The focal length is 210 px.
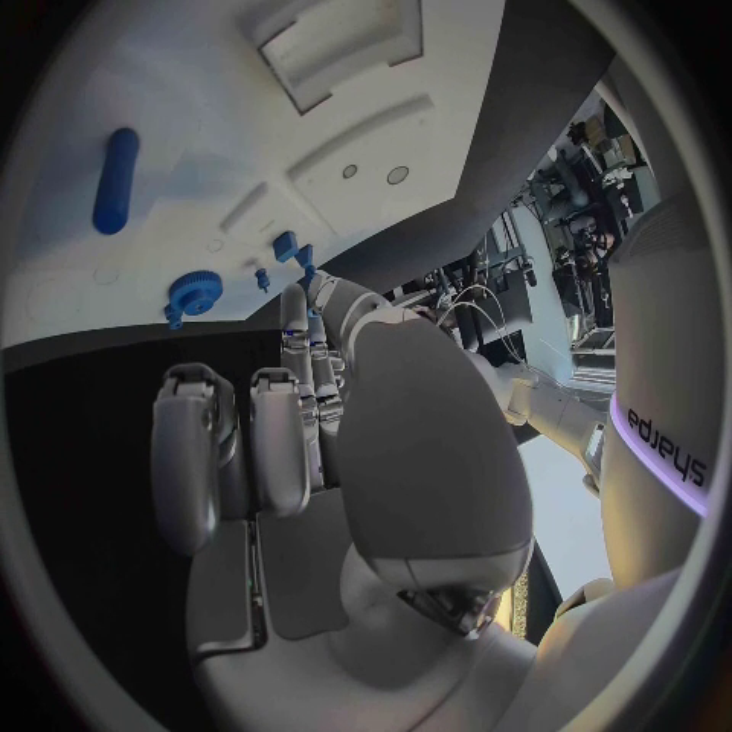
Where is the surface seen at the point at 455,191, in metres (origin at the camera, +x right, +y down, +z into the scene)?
(0.124, -0.183, 0.217)

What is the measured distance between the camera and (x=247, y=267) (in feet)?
0.658

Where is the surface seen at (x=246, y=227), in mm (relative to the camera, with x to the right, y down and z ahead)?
(-97, -94, 144)

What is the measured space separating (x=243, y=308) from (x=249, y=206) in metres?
0.193

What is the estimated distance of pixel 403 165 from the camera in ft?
0.482

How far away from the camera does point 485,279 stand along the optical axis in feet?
4.149

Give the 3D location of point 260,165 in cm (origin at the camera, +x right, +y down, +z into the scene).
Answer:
(-6.6, -10.5, 10.1)

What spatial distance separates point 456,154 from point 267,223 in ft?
0.622

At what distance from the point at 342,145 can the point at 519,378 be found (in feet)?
1.651

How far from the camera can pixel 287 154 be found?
10.3cm

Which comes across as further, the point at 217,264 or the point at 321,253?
the point at 321,253

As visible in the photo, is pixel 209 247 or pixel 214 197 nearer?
pixel 214 197

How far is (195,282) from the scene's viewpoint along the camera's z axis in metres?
0.156

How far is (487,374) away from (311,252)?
359 mm

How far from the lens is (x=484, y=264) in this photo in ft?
3.857

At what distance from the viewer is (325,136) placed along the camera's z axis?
0.335ft

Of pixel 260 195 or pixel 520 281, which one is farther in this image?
pixel 520 281

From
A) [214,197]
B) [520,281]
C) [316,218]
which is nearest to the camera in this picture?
[214,197]

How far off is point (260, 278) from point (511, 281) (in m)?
1.597

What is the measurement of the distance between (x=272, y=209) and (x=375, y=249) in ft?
0.689

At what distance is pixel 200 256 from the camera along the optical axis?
0.143 meters

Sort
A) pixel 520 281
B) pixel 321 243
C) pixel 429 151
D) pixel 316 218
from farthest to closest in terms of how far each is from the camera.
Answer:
pixel 520 281, pixel 321 243, pixel 316 218, pixel 429 151

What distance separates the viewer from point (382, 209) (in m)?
0.207
